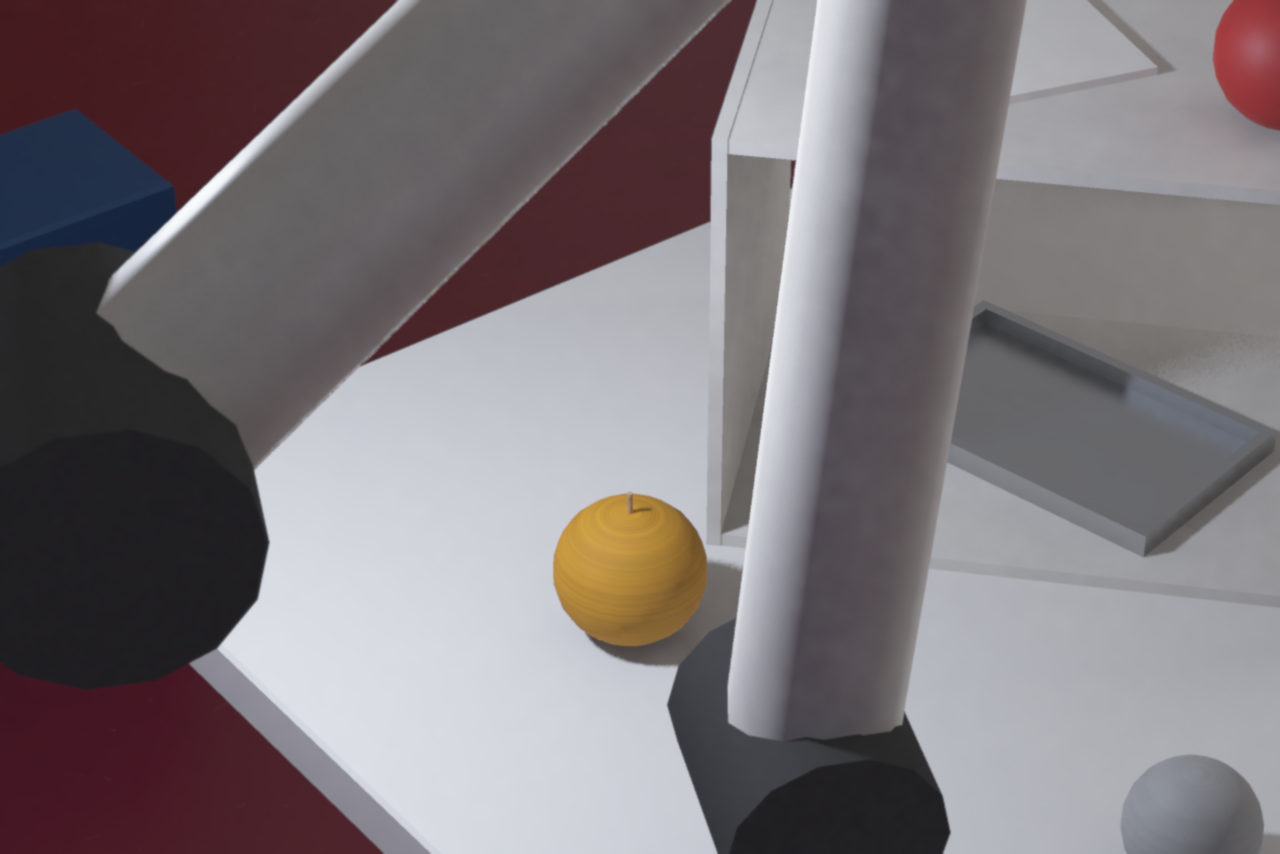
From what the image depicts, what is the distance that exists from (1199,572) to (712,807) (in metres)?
0.371

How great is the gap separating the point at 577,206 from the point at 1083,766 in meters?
2.173

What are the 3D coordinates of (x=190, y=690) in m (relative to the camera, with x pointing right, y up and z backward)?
(-0.392, -0.230, -2.739)

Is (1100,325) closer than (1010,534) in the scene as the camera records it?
No

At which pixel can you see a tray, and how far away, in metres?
(1093, 433), 1.446 metres

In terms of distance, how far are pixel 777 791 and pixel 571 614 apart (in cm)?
28.7

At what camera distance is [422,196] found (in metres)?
0.794

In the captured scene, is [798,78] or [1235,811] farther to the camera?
[798,78]

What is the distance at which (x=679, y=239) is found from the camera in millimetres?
1601

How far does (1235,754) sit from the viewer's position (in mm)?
1279

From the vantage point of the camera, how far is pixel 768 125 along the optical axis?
4.207 ft

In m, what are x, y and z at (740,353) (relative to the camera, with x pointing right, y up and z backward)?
(0.045, 0.033, -1.391)

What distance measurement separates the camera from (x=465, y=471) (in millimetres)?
1438

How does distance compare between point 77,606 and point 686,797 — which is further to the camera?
point 686,797

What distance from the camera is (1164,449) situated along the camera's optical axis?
1.436 meters

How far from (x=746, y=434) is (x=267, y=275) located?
680 millimetres

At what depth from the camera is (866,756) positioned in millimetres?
1046

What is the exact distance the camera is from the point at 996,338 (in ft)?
4.954
